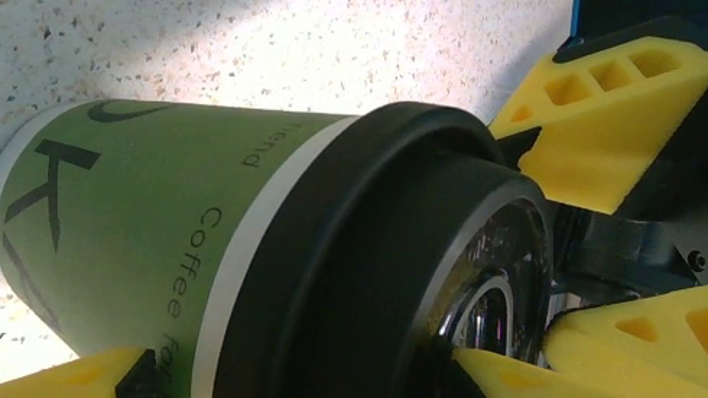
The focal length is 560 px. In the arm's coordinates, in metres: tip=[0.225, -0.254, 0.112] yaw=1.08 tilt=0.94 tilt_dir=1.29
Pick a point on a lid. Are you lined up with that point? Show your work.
Lid: pixel (374, 301)
Where the gripper would land if lowered straight down: (296, 376)
Gap right in the picture: about -0.002 m
Gap up in the picture: about 0.021 m
Picture right, in the arm's axes = (cos(yaw), sin(yaw)) = (cos(1.08), sin(1.08)) = (0.471, 0.882)
Picture up, in the arm's axes = (-sin(yaw), cos(yaw)) = (-0.882, 0.471)
Move = gap right * picture right + gap up * picture up = -0.002 * (0.471, 0.882) + 0.021 * (-0.882, 0.471) = (-0.019, 0.008) m
New position = tip + move = (0.225, -0.254) + (-0.019, 0.008) = (0.206, -0.246) m
Distance to move = sqrt((-0.019)^2 + 0.008^2) = 0.021 m
Lined up (within 0.02 m)? 0.021 >= 0.02, so no
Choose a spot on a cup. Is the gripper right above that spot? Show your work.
Cup: pixel (143, 242)
Where the gripper would land if lowered straight down: (296, 376)
Gap right in the picture: about -0.006 m
Gap up in the picture: about 0.018 m
Picture right, in the arm's axes = (cos(yaw), sin(yaw)) = (cos(1.08), sin(1.08)) = (0.471, 0.882)
Picture up, in the arm's axes = (-sin(yaw), cos(yaw)) = (-0.882, 0.471)
Move = gap right * picture right + gap up * picture up = -0.006 * (0.471, 0.882) + 0.018 * (-0.882, 0.471) = (-0.019, 0.003) m
New position = tip + move = (0.225, -0.254) + (-0.019, 0.003) = (0.206, -0.251) m
Distance to move = sqrt((-0.019)^2 + 0.003^2) = 0.019 m
Lined up (within 0.02 m)? 0.019 < 0.02, so yes
